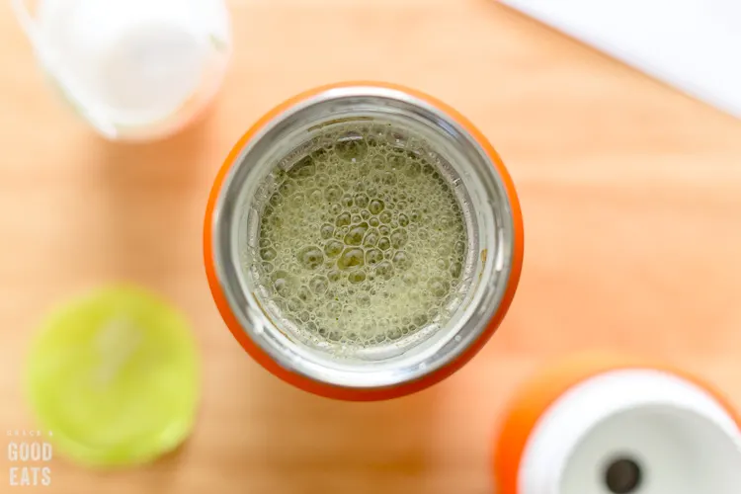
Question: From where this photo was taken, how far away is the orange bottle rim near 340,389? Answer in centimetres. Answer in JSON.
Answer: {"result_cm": 27.4}

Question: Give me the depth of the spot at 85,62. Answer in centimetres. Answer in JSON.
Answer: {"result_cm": 30.5}

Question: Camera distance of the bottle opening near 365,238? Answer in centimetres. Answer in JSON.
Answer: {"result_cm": 29.7}

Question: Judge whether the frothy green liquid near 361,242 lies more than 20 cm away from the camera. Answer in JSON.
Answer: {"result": true}

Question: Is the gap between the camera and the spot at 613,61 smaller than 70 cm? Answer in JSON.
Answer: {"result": true}

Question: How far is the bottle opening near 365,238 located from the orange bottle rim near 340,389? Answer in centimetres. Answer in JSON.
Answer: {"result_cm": 4.2}

